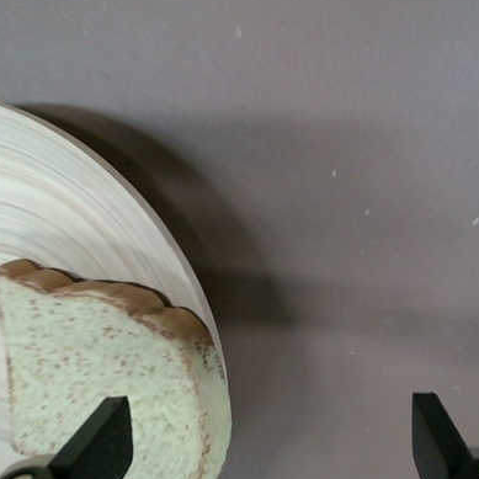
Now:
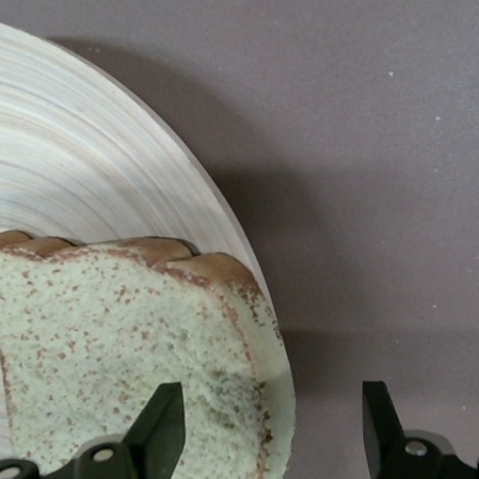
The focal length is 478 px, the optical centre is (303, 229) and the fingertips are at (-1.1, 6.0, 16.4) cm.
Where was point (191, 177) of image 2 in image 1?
[166, 251]
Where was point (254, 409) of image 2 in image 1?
[199, 429]
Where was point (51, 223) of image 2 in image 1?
[54, 258]
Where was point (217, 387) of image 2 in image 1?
[174, 409]
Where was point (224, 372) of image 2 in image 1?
[180, 400]
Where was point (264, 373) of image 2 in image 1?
[207, 405]
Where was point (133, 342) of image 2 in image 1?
[114, 367]
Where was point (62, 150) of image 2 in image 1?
[67, 208]
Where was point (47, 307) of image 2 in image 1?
[48, 328]
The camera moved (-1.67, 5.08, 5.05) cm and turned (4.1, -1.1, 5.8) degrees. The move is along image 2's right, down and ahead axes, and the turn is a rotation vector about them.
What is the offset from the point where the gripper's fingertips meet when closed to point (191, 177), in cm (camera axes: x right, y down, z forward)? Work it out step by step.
In image 1: (166, 251)
Lens distortion: small
Corrected for the turn = (166, 251) rotated by (-4.1, 1.1, -5.8) degrees = (180, 299)
Disparity in y = 299 - 177 = 122 px
Pixels from centre = 299 - 229 = 70 px
Depth = (focal length * move down - pixels from centre * move ahead) / disparity = (478 * 5.08 - 70 * 5.05) / 122 = (2428.24 - 353.5) / 122 = 2074.74 / 122 = 17.0 cm
Right of the camera = (x - centre x) * depth / focal length = (191 - 303) * 17.0 / 478 = -4.0 cm
Down from the camera = (y - centre y) * depth / focal length = (177 - 229) * 17.0 / 478 = -1.8 cm
Offset = (right, down, depth) - fingertips = (-4.0, -1.8, 17.0) - (-1.1, 6.0, 16.4) = (-2.9, -7.8, 0.6) cm
Between the fingers? no
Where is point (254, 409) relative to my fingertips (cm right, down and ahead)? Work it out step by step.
In image 1: (199, 429)
Lens distortion: small
Corrected for the turn = (199, 429) rotated by (-4.1, 1.1, -5.8) degrees = (228, 479)
Disparity in y = 479 - 409 = 70 px
Pixels from centre = 479 - 229 = 250 px
Depth = (focal length * move down - pixels from centre * move ahead) / disparity = (478 * 5.08 - 250 * 5.05) / 70 = (2428.24 - 1262.5) / 70 = 1165.74 / 70 = 16.7 cm
Right of the camera = (x - centre x) * depth / focal length = (254 - 303) * 16.7 / 478 = -1.7 cm
Down from the camera = (y - centre y) * depth / focal length = (409 - 229) * 16.7 / 478 = 6.3 cm
Offset = (right, down, depth) - fingertips = (-1.7, 6.3, 16.7) - (-1.1, 6.0, 16.4) = (-0.6, 0.3, 0.3) cm
Between the fingers? yes
